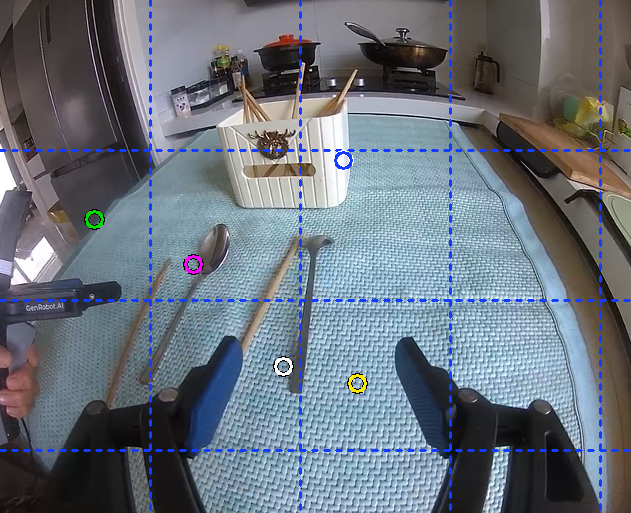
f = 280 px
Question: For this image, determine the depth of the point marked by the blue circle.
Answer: 0.33 m.

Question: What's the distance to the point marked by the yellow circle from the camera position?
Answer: 0.19 m.

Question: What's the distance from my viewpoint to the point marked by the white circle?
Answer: 0.21 m.

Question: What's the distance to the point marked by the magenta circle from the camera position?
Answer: 0.32 m.

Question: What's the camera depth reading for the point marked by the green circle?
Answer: 1.13 m.

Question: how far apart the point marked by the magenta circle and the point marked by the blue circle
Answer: 0.23 m.

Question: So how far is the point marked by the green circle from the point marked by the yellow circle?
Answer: 1.57 m.

